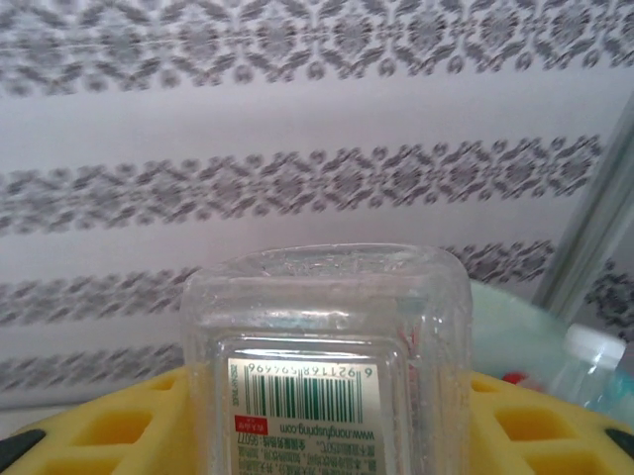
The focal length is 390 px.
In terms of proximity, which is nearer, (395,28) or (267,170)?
(395,28)

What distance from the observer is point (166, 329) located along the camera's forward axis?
502 millimetres

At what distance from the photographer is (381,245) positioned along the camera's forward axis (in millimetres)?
438

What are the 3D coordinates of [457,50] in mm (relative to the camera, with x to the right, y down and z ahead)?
(116, -158, 321)

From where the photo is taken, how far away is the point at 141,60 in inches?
11.95

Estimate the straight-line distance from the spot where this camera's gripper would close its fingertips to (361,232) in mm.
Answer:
346

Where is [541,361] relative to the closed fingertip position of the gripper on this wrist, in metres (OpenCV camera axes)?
(0.177, 0.060, 0.213)

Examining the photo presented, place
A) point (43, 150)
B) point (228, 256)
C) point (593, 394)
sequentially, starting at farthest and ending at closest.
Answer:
point (228, 256), point (43, 150), point (593, 394)

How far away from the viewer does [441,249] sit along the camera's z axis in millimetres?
459

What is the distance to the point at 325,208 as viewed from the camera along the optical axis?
409mm

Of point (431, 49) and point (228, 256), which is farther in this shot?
point (228, 256)

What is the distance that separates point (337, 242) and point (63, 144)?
0.28m

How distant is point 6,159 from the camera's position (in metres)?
0.34

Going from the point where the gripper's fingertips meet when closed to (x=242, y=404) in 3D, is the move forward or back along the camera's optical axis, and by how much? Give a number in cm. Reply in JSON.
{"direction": "back", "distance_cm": 1.9}

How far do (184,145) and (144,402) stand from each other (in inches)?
12.34

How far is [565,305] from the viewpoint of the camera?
1.629ft

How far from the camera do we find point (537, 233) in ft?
1.50

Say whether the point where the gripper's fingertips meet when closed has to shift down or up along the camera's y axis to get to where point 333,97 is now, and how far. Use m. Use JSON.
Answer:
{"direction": "up", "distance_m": 0.160}

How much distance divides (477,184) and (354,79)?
6.92 inches

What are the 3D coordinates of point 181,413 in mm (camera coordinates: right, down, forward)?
(-26, 33, 76)

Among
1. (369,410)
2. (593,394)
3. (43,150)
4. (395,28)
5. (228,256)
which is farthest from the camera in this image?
(228,256)

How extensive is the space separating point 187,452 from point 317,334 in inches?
1.52

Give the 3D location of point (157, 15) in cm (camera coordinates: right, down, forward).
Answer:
(-11.9, -16.8, 28.5)

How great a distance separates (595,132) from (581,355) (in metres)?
0.23

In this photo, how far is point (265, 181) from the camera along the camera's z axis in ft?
1.25

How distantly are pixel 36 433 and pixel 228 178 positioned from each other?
1.078ft

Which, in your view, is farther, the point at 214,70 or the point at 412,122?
the point at 412,122
